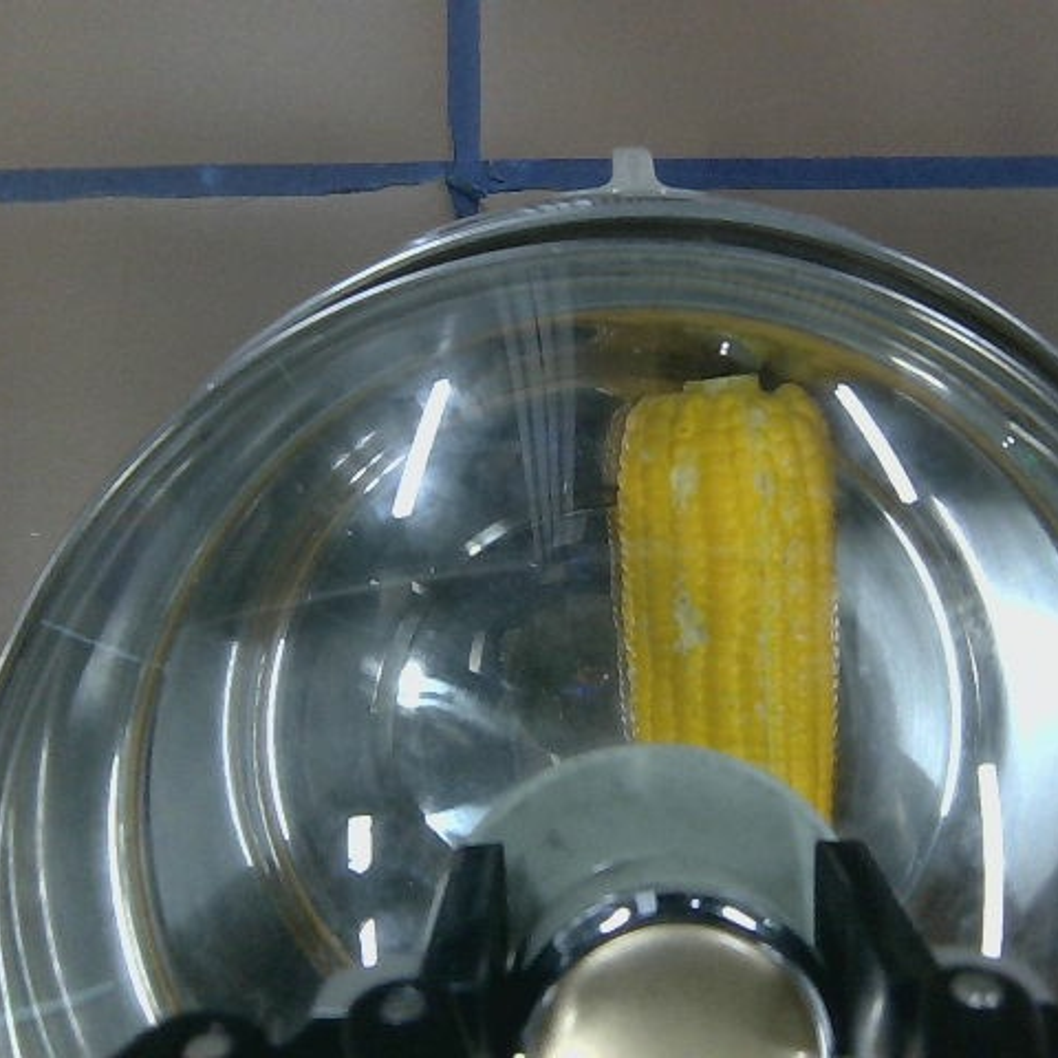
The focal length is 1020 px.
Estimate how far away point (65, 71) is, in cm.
31.3
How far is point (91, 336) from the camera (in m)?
0.317
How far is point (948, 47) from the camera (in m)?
0.321
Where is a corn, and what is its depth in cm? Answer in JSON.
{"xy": [728, 576], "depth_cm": 22.9}
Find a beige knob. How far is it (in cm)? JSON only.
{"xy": [675, 1015], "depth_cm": 13.3}
